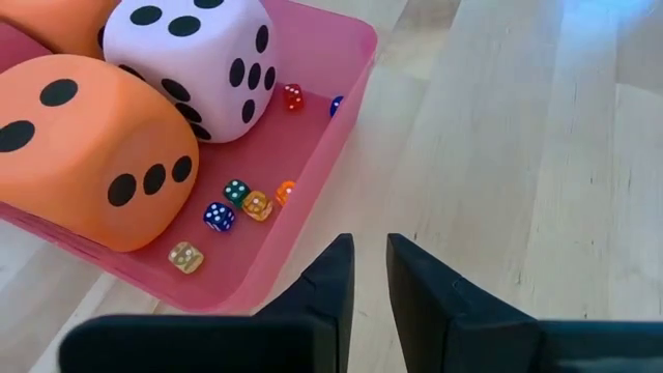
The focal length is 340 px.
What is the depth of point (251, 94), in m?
0.21
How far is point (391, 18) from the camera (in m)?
0.34
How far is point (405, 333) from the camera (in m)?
0.09
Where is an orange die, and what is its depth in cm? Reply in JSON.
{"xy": [88, 146], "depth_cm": 14.5}
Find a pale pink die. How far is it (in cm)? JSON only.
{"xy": [198, 62], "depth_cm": 17.8}
